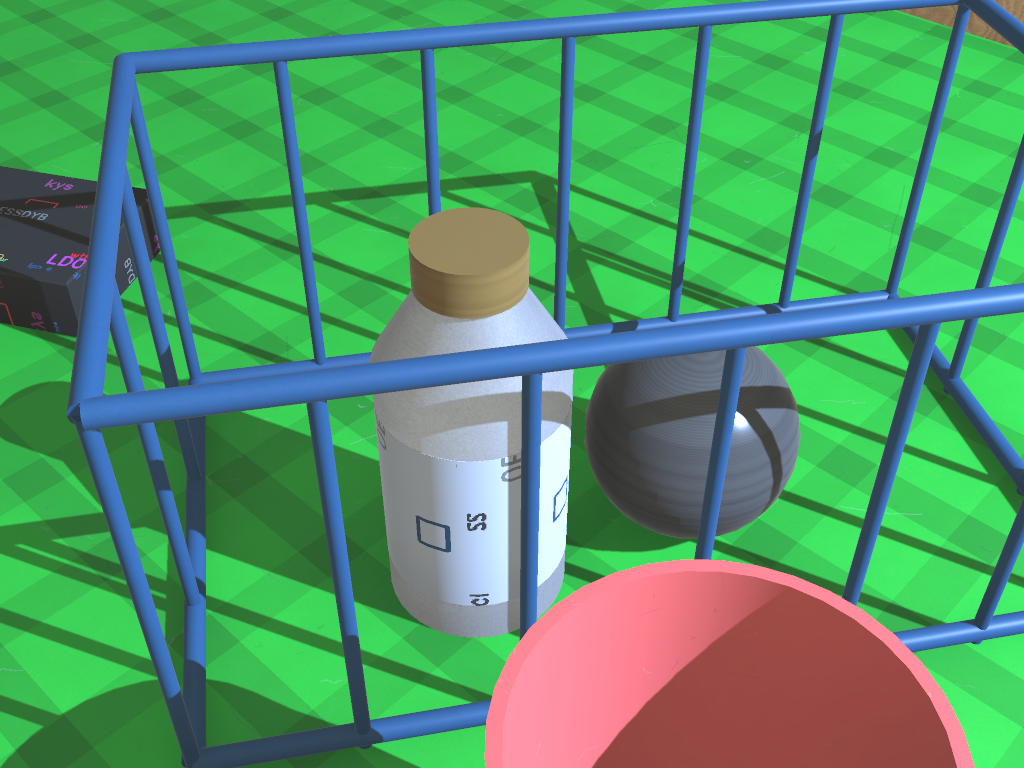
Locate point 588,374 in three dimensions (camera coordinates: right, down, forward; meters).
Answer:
(0.029, -0.004, 0.443)

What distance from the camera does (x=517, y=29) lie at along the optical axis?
1.202 feet

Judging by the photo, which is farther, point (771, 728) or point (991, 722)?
point (991, 722)

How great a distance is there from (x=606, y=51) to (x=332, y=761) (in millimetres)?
451

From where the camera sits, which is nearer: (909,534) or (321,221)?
(909,534)

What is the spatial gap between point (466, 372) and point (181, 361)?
238 millimetres

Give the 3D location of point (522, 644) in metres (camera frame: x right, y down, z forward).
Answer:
(0.002, 0.048, 0.216)

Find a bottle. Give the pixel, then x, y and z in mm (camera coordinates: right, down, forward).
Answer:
[469,432], at (-11, 12, 297)

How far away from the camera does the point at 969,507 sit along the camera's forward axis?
0.39m

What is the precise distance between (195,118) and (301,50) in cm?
25.9

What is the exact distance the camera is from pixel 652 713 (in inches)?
9.89

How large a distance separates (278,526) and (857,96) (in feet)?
1.30

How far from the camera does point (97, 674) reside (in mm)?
341

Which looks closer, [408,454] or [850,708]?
[850,708]

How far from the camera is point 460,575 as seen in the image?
1.092 ft

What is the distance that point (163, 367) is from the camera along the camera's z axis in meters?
0.36

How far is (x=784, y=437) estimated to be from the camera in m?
0.35

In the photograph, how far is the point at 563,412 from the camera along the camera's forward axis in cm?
31.3
